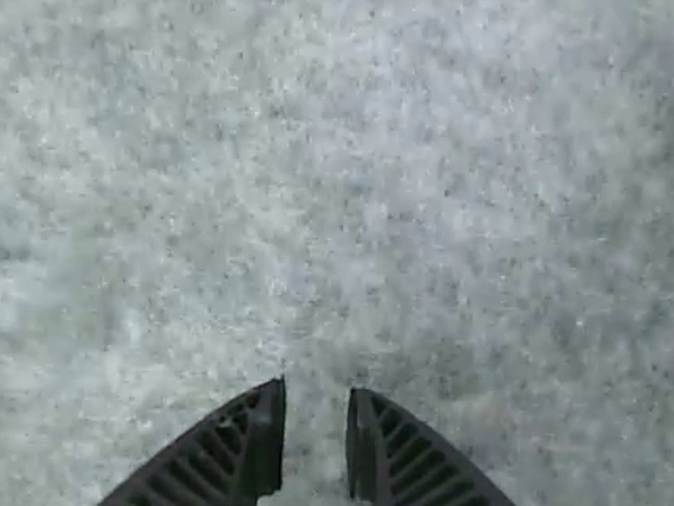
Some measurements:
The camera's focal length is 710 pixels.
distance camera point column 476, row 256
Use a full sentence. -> From the lens, point column 476, row 256 is about 5.6 inches away.
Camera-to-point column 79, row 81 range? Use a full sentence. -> Point column 79, row 81 lies at roughly 5.9 inches from the camera.
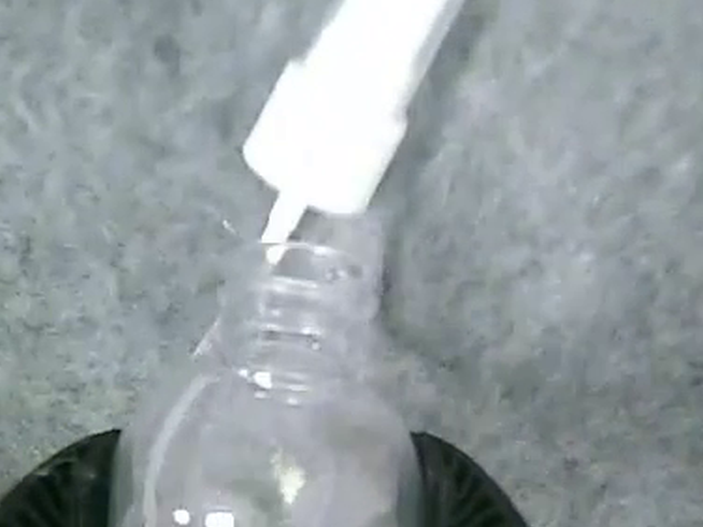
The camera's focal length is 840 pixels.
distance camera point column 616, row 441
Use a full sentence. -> From the lens, point column 616, row 441 is about 7.2 inches away.
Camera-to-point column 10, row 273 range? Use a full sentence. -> Point column 10, row 273 lies at roughly 6.6 inches from the camera.
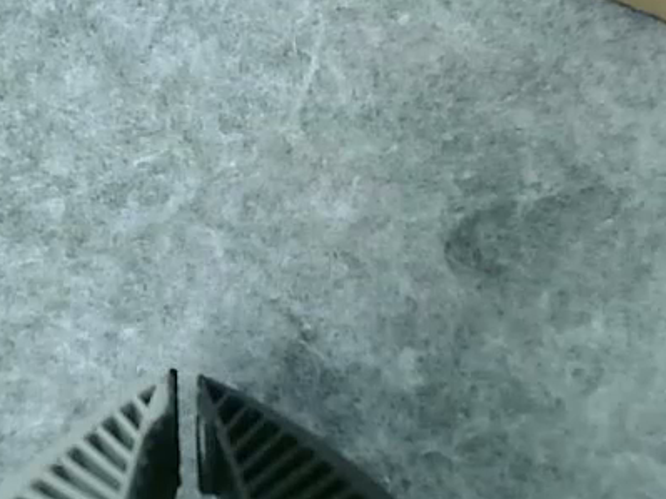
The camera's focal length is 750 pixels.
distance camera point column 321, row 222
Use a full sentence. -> From the lens, point column 321, row 222 is about 7.3 inches away.
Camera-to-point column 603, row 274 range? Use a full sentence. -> Point column 603, row 274 lies at roughly 7.3 inches from the camera.
